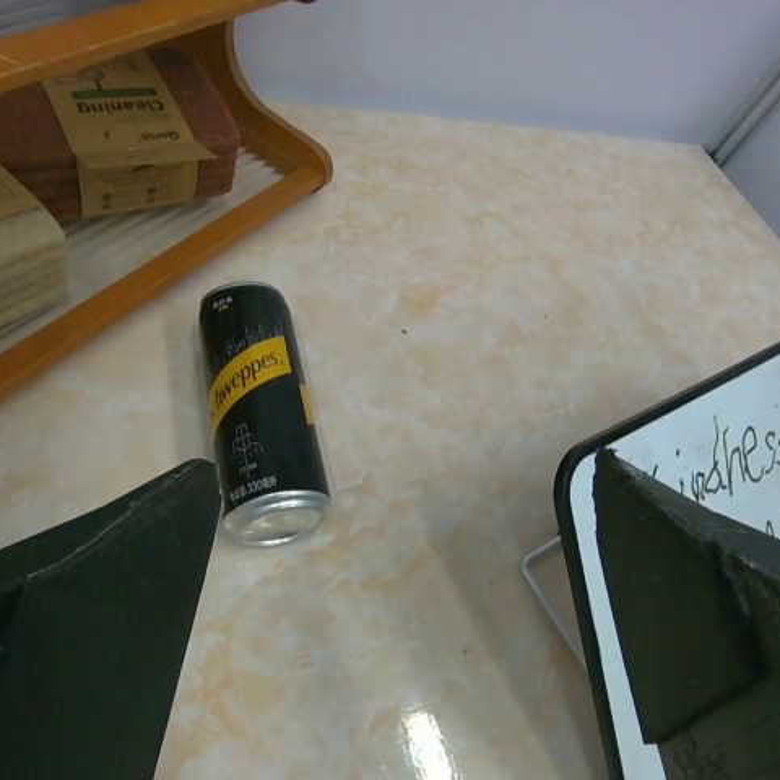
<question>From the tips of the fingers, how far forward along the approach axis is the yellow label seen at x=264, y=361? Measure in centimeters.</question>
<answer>15.6 centimeters</answer>
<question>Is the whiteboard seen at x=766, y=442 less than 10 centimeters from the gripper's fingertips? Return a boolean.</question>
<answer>False</answer>
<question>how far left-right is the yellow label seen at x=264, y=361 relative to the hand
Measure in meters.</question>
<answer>Left 0.076 meters</answer>
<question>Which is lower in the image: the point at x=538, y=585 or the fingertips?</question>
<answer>The point at x=538, y=585</answer>
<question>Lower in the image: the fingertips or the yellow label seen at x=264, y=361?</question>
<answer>The fingertips</answer>
